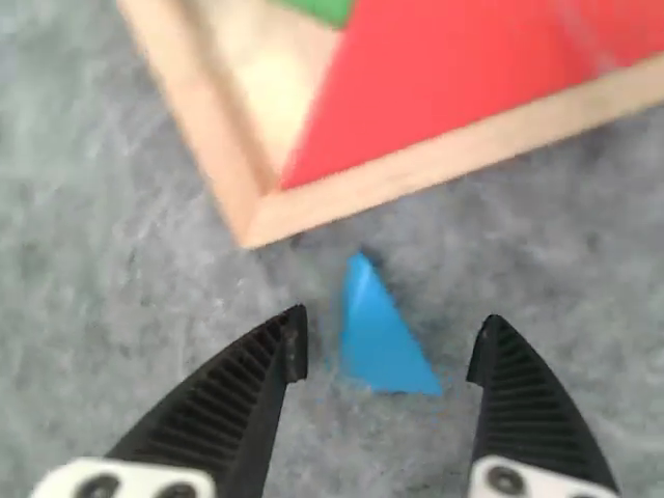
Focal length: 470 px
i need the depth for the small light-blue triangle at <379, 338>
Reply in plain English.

About 11.8 cm from the camera.

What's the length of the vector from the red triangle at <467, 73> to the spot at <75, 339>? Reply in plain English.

About 11.2 cm, straight-line.

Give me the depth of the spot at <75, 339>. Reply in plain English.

Somewhere near 11.9 cm.

